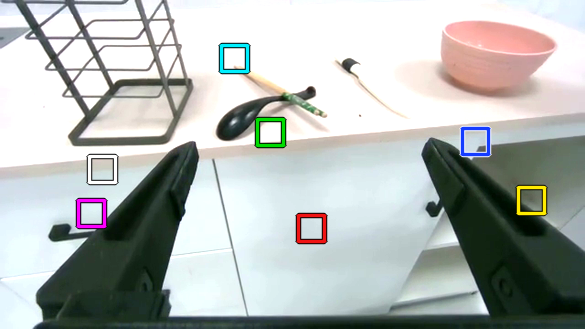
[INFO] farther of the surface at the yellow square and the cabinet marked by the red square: the surface at the yellow square
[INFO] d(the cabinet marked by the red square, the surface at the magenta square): 12.9 in
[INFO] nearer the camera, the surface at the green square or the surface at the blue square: the surface at the green square
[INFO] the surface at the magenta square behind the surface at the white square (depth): 2.5 in
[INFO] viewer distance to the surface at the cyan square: 21.5 in
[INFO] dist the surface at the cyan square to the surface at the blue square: 16.6 in
